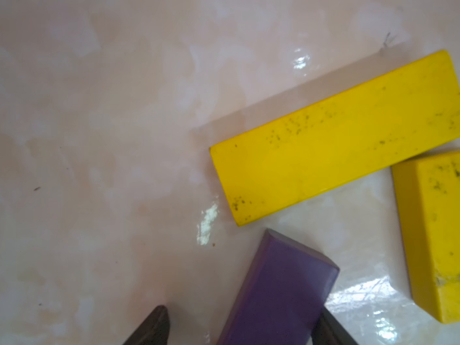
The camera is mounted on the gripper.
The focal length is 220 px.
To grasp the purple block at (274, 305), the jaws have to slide right.
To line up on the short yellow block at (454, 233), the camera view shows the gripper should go up.
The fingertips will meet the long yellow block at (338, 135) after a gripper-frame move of 3cm right, 7cm up and 2cm forward.
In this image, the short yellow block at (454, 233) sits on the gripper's right.
